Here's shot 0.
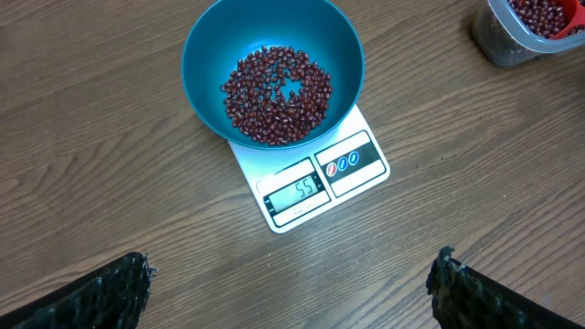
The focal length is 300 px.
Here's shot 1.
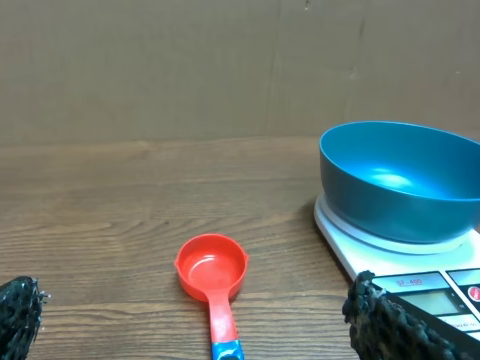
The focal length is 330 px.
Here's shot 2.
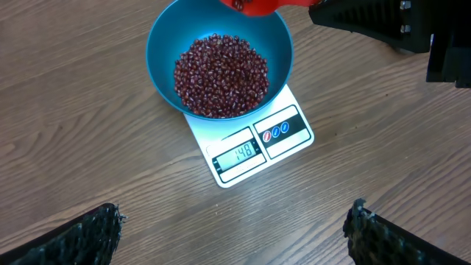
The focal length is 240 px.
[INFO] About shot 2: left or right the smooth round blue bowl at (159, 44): Left.
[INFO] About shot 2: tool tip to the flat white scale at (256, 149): 24.0 centimeters.
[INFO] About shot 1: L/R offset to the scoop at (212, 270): Right by 1.4 centimeters.
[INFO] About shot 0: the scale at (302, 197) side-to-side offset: Right by 0.9 centimeters.
